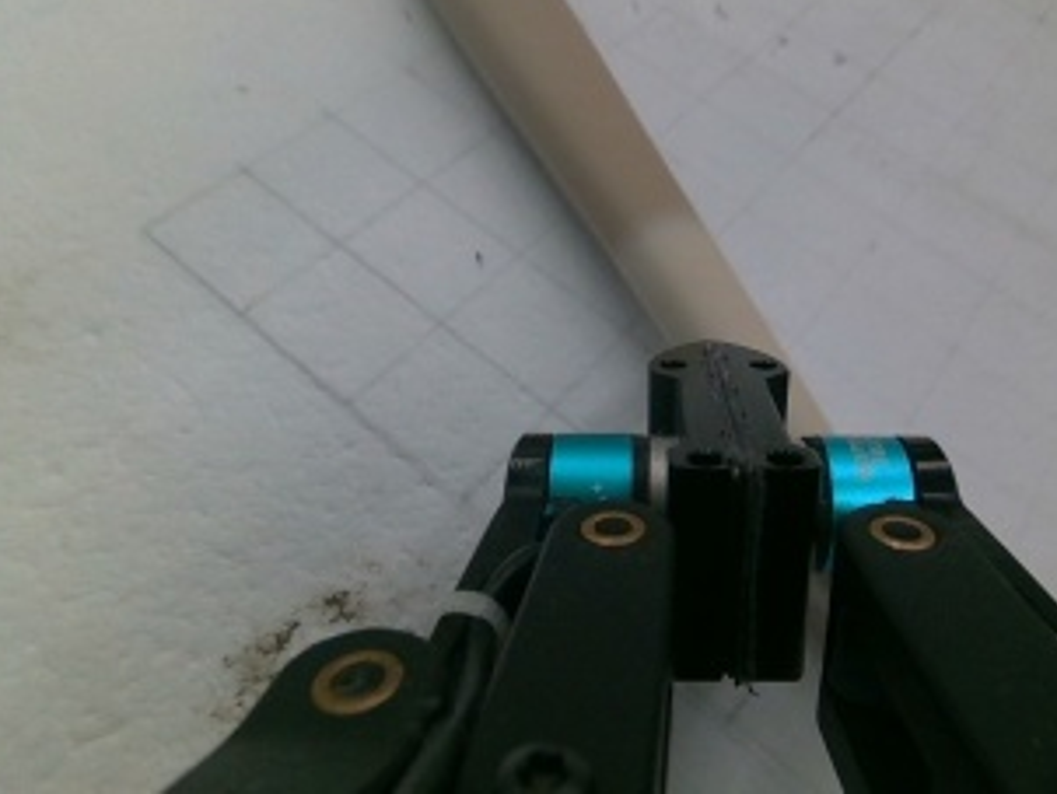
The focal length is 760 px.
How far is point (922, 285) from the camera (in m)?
0.148
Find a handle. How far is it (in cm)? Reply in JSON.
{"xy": [596, 148], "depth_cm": 13.5}
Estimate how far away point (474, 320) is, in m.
0.127
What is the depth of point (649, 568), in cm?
6.2
